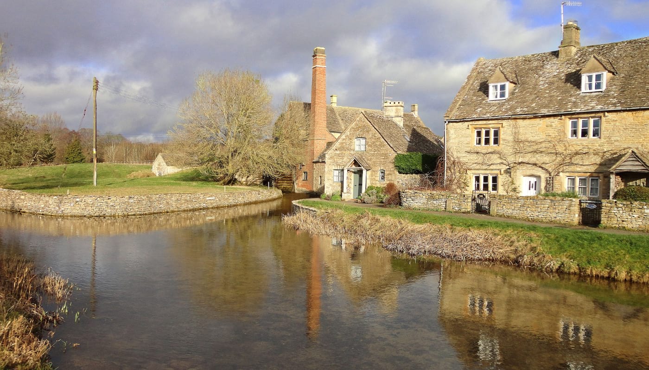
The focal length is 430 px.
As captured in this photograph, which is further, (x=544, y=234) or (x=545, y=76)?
(x=545, y=76)

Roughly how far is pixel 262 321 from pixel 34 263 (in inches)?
364

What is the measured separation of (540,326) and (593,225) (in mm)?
10349

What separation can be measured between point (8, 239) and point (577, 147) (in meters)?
27.8

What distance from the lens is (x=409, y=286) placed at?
13.3 metres

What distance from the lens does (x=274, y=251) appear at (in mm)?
17891

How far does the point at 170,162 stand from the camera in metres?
46.4

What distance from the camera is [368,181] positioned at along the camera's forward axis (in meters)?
32.6

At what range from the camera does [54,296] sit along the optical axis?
37.1 feet

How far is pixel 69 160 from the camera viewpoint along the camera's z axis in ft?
223

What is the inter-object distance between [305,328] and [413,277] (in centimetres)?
577

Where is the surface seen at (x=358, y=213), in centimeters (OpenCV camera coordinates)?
(181, 154, 2256)

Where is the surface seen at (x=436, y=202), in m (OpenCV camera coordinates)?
(6.25, 0.97, 23.67)

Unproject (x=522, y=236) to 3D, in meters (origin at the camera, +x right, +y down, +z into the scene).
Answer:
(7.71, 2.00, 16.59)

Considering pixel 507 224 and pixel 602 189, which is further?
pixel 602 189

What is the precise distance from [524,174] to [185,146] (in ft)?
98.6

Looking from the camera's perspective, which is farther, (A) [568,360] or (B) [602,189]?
(B) [602,189]

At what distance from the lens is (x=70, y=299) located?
11.3 metres

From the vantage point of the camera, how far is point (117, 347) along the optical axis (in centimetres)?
868

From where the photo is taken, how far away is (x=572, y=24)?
83.8ft

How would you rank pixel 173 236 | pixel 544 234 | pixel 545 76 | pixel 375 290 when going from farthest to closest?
pixel 545 76, pixel 173 236, pixel 544 234, pixel 375 290

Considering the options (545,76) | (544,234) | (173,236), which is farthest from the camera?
(545,76)

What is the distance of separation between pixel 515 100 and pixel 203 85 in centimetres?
2786
